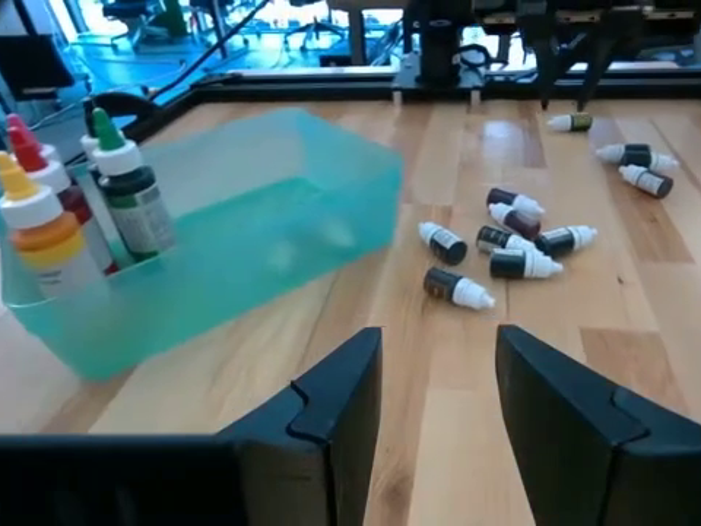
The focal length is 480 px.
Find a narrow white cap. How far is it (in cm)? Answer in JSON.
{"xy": [119, 161], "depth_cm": 30.8}
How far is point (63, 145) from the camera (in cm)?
281.8
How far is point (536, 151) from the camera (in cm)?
50.1
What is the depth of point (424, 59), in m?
0.642
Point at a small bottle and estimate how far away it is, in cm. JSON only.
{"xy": [446, 285], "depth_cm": 30.6}
